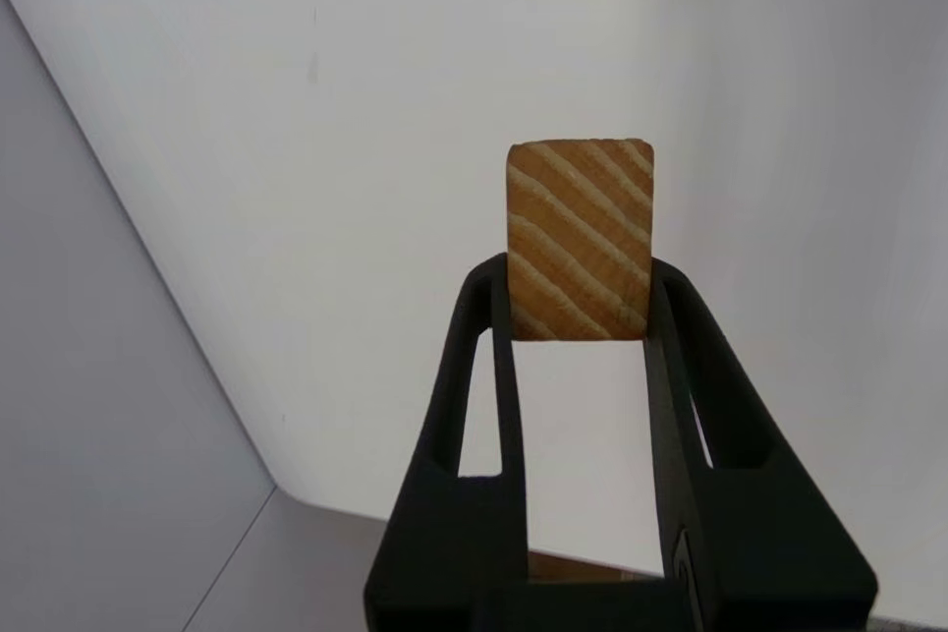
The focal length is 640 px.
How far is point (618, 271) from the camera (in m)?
0.111
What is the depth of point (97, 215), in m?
0.354
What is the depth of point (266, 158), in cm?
32.5
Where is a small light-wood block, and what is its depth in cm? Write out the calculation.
Location: (579, 181)
Edge pixels: (580, 140), (580, 339)
Size in pixels = 339 - 140 = 199 px
True size ≈ 3.5 cm
Depth = focal length * true size / size in pixels = 640 * 3.5 / 199 = 11.3 cm
